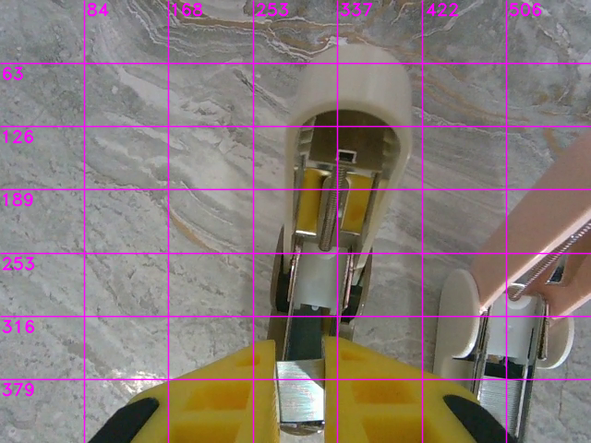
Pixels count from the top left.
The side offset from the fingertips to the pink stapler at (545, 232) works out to 4.9 cm right.
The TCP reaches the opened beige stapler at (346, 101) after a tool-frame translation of 0.7 cm right, 6.5 cm up and 0.9 cm back.
